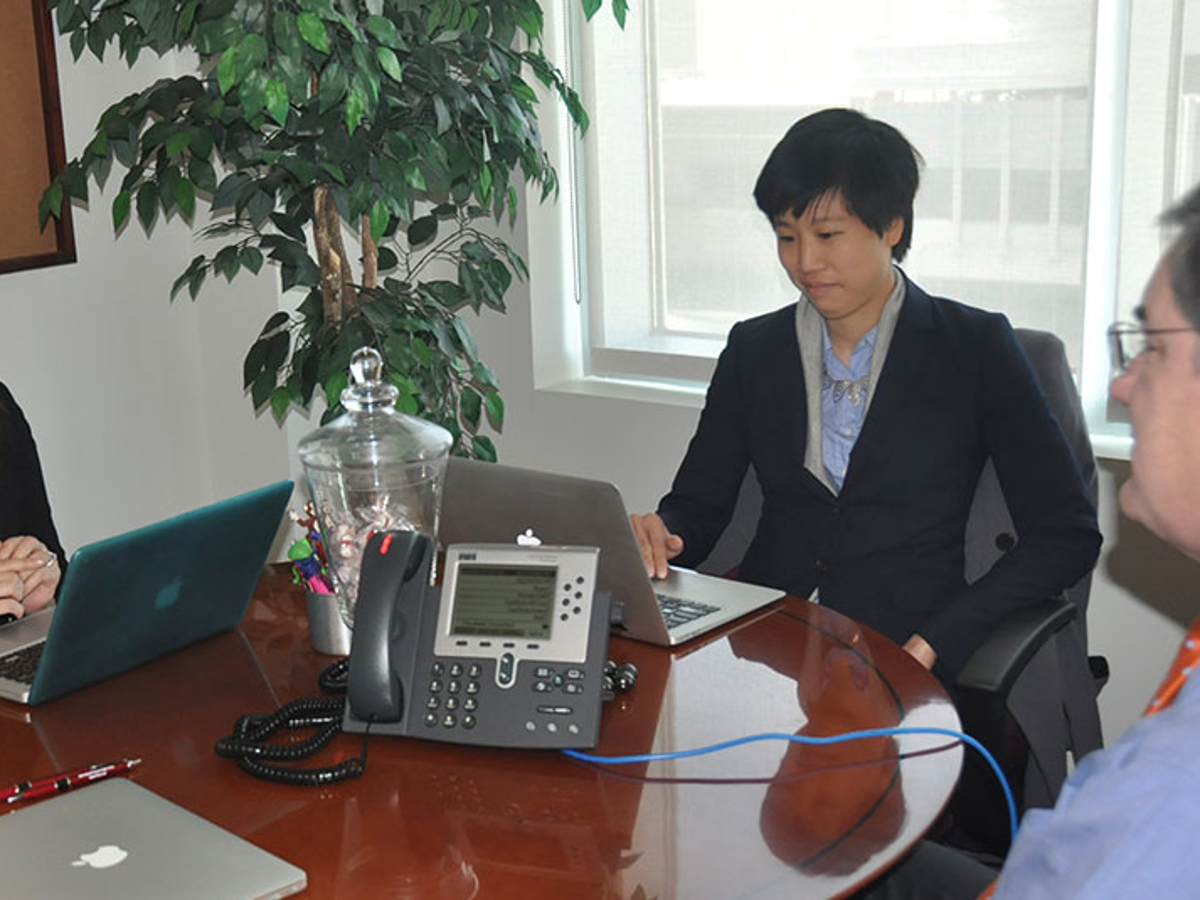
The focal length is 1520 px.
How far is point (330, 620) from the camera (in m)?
1.996
